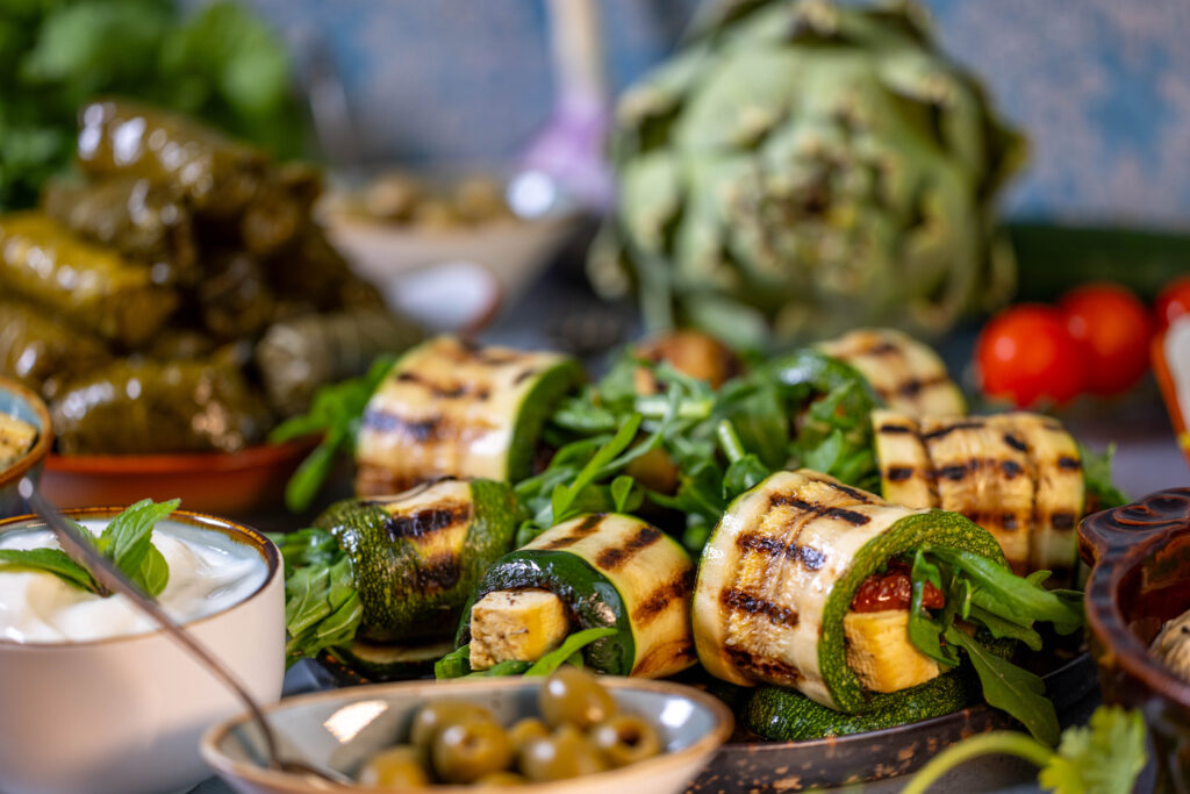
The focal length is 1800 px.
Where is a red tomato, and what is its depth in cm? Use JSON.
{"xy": [1030, 356], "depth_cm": 61.1}
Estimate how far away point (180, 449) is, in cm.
50.2
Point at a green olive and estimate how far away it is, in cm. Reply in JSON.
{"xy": [560, 756], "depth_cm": 31.8}
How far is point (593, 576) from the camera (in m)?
0.372
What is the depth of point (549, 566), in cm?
37.3
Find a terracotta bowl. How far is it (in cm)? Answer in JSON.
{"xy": [178, 478], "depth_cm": 48.4}
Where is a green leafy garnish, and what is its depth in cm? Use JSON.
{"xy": [334, 429], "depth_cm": 48.6}
